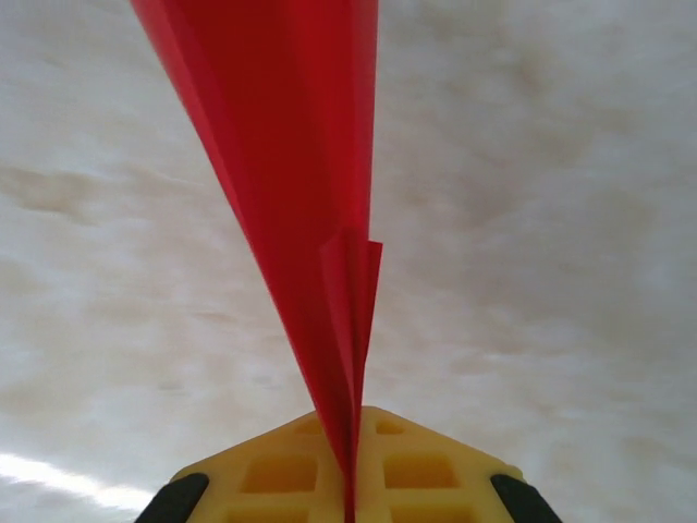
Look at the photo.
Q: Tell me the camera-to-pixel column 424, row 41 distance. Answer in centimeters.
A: 30 centimeters
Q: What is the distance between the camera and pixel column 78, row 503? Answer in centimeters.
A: 23 centimeters
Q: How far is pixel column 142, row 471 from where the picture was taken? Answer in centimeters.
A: 24 centimeters
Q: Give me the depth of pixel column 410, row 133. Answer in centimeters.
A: 29 centimeters
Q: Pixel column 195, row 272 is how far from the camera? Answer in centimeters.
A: 25 centimeters
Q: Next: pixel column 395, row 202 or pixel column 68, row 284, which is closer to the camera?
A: pixel column 68, row 284
